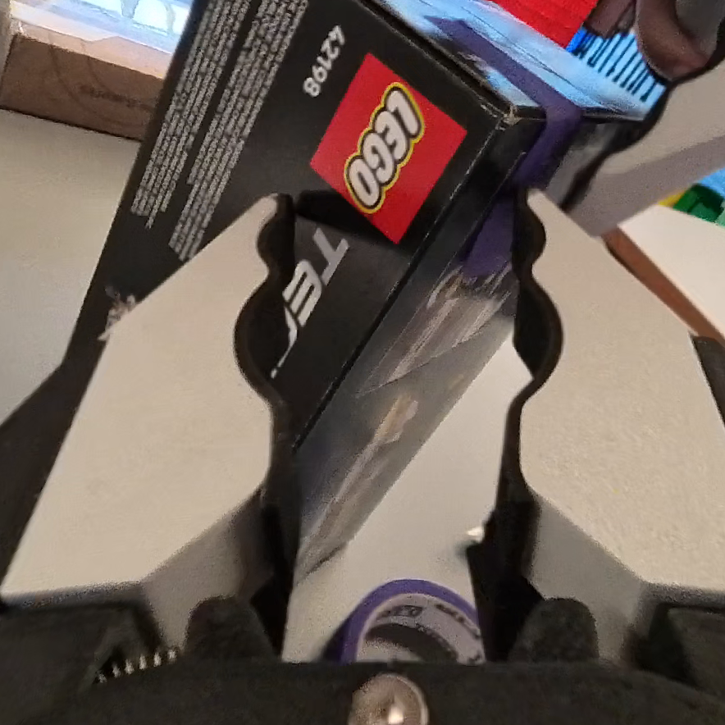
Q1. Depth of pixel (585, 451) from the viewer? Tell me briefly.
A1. Around 3.0 inches.

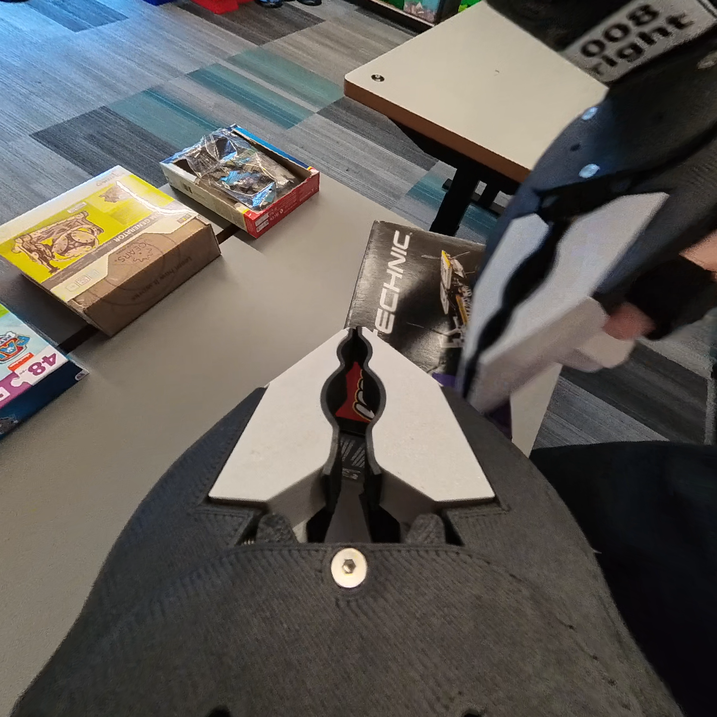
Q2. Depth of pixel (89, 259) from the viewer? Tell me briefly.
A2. Around 15.3 inches.

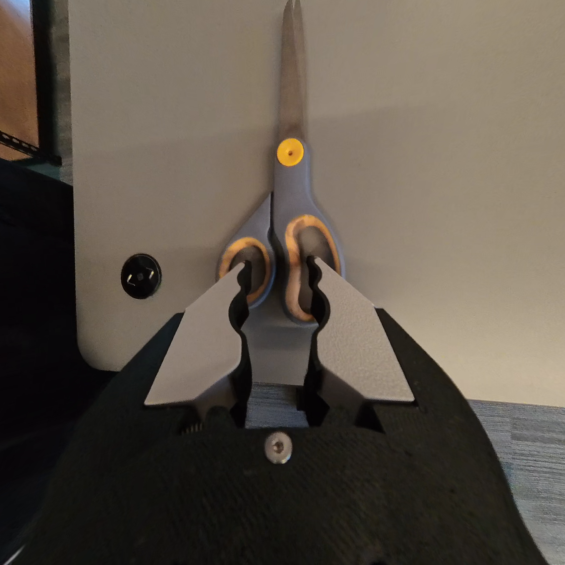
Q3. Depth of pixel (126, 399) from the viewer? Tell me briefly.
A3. Around 2.5 inches.

